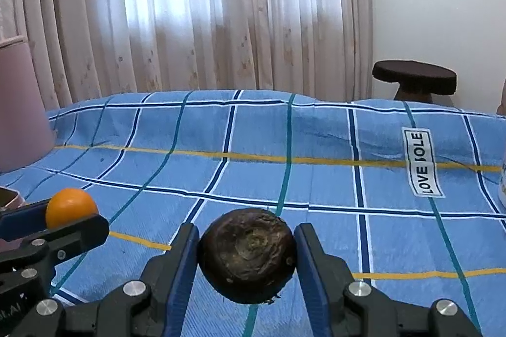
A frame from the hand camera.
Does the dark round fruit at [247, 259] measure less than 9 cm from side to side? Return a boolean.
True
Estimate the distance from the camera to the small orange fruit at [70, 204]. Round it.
15 cm
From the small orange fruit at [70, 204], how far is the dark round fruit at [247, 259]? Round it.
11 cm
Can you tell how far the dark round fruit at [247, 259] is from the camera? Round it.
11 cm
